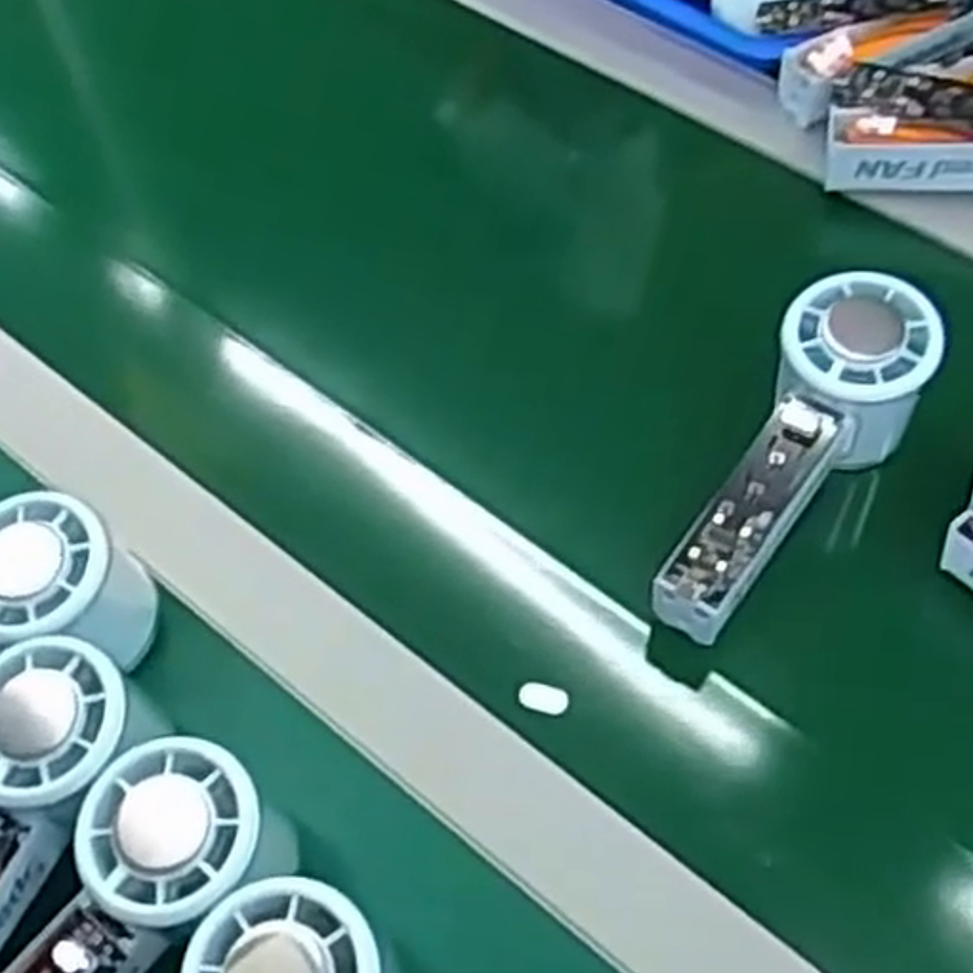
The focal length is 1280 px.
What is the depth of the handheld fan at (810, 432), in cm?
49.3
